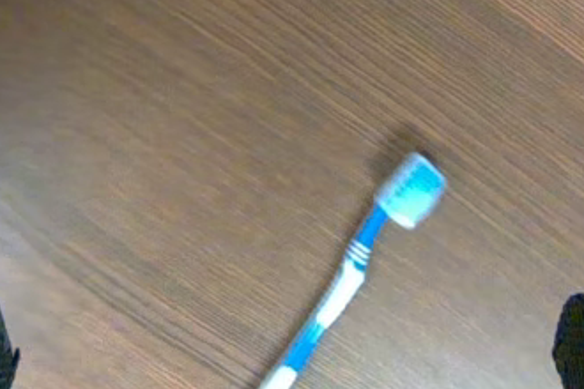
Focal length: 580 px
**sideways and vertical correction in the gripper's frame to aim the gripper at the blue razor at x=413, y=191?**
68 millimeters to the right, 100 millimeters down

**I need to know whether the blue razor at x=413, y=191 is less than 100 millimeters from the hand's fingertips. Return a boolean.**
False

